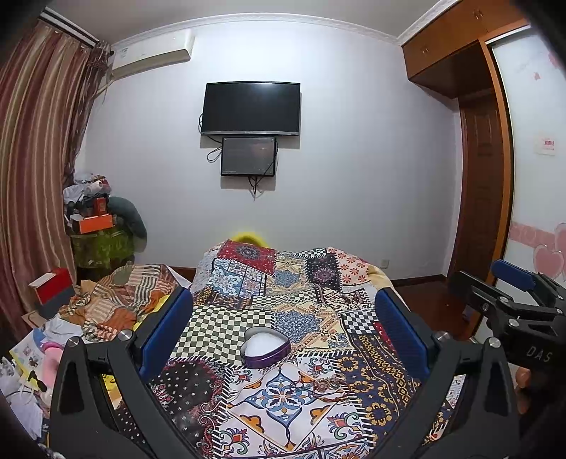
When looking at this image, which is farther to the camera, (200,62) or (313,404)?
(200,62)

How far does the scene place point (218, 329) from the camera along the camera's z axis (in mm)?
443

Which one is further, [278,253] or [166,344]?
[278,253]

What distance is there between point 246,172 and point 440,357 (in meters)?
1.554

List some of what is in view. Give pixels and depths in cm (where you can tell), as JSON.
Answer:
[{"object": "patchwork bedspread", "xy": [294, 282], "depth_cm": 83.0}, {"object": "wooden wardrobe", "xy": [485, 177]}, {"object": "piled stand", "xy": [99, 226], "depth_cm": 112.4}, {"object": "TV", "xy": [251, 108], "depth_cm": 141.1}, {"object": "purple heart-shaped box", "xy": [266, 348], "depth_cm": 38.3}]

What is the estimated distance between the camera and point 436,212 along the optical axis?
1765 millimetres

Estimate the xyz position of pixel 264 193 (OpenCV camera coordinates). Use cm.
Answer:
(-14.5, -25.9, 162.1)

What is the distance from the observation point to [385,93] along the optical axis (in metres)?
1.502

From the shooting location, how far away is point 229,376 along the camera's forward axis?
320mm

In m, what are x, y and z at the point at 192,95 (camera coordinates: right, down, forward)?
(-0.734, -1.070, 1.405)

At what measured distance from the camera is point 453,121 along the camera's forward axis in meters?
1.587

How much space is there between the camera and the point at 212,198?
1.598 meters

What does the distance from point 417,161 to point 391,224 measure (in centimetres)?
64.3

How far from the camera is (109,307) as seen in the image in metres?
0.654

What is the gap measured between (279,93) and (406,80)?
50.44 inches

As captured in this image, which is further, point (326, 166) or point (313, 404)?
point (326, 166)

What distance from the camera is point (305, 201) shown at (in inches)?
65.14

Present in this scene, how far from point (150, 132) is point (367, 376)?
6.525 feet
